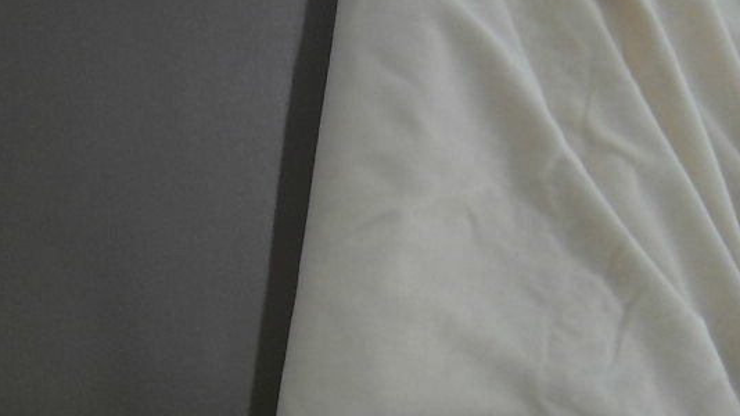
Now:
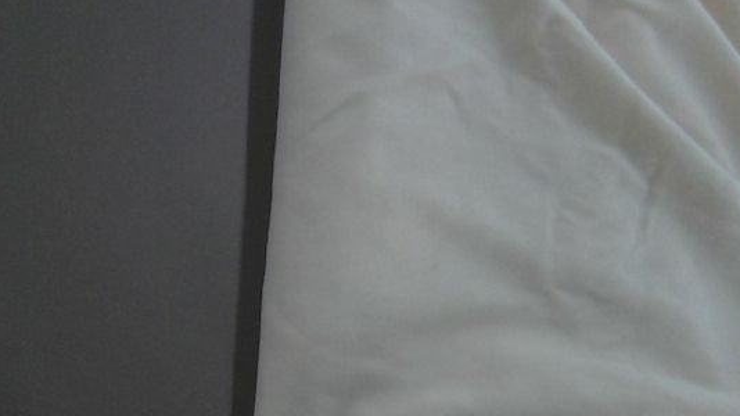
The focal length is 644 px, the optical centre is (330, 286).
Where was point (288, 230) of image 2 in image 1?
[321, 331]
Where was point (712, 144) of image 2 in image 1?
[678, 281]
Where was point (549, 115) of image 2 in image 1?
[549, 243]
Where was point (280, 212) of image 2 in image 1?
[315, 313]
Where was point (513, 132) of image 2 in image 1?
[517, 254]
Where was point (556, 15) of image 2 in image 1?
[561, 157]
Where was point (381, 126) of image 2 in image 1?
[408, 241]
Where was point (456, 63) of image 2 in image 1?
[475, 188]
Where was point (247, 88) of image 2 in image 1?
[291, 192]
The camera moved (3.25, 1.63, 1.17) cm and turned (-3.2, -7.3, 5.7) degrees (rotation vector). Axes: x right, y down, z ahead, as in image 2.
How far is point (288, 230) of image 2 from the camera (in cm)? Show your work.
In image 1: (321, 331)
Lens distortion: small
With the camera's turn undone = (321, 331) rotated by (3.2, 7.3, -5.7) degrees = (406, 292)
Shift in x = 406 - 288 = 118 px
Pixels from centre = 406 - 330 = 76 px
Depth = (focal length × move right - pixels from centre × move ahead) / shift = (644 × 3.25 - 76 × 1.17) / 118 = (2093 - 88.92) / 118 = 2004.08 / 118 = 17.0 cm
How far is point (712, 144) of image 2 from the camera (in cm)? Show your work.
In image 1: (678, 281)
Lens distortion: small
With the camera's turn undone = (678, 281) rotated by (3.2, 7.3, -5.7) degrees = (790, 201)
Shift in x = 790 - 712 = 78 px
Pixels from centre = 790 - 330 = 460 px
Depth = (focal length × move right - pixels from centre × move ahead) / shift = (644 × 3.25 - 460 × 1.17) / 78 = (2093 - 538.2) / 78 = 1554.8 / 78 = 19.9 cm
